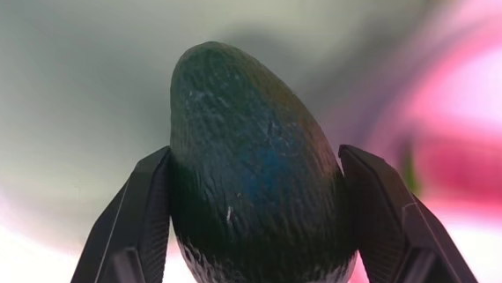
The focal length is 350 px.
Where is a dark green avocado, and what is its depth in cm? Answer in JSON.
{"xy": [262, 212], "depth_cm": 8.7}
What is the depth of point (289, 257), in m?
0.087
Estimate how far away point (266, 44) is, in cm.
16.0
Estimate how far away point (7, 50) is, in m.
0.141
